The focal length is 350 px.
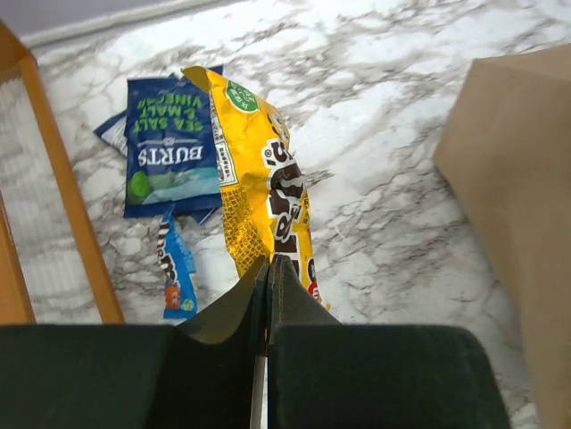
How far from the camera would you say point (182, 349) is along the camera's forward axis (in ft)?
0.116

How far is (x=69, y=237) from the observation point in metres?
0.418

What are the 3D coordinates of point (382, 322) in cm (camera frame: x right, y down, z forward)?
(10.0, 11.0, 37.2)

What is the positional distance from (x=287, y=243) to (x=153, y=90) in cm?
37.4

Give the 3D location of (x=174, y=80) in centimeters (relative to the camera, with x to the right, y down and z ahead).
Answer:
(-14.5, -17.6, 44.2)

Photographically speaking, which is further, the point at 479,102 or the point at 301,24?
the point at 301,24

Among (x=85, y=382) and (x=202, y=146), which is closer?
(x=85, y=382)

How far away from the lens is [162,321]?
382 millimetres

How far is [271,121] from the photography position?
142 millimetres

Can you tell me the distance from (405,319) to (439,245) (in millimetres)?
93

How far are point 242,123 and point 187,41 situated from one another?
18.27 inches

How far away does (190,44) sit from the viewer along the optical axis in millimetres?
513

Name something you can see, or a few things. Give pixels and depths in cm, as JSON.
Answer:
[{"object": "paper bag", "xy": [517, 206], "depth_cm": 25.3}, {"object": "yellow packet", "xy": [259, 180], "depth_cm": 13.8}, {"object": "orange rack", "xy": [67, 180], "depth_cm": 42.2}]

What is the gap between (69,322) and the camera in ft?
1.264

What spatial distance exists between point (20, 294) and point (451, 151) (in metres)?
0.396

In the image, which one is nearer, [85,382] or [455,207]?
[85,382]

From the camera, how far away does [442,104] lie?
1.505ft

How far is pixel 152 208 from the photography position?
412 millimetres
